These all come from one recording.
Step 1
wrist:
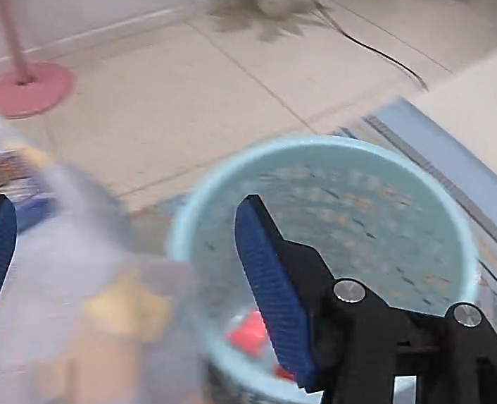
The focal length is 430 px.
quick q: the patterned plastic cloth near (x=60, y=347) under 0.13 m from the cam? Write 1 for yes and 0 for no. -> 0
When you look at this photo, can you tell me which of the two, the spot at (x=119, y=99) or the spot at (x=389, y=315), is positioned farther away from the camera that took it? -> spot at (x=119, y=99)
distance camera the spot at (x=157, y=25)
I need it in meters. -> 1.8
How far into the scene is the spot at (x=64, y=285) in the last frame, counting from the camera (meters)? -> 0.2
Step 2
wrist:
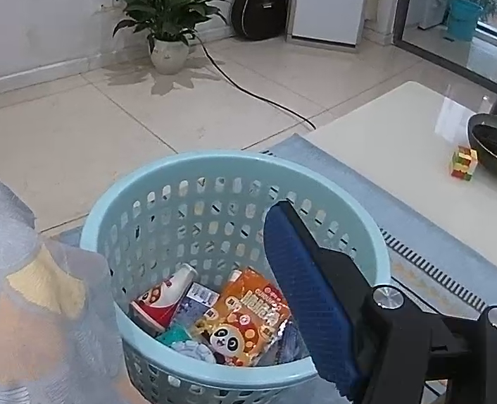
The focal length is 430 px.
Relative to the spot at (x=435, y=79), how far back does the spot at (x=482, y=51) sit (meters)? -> 0.6
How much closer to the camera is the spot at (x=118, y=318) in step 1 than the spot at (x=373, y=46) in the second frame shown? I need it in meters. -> 2.5
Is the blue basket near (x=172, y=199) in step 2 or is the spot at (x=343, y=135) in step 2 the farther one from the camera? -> spot at (x=343, y=135) in step 2
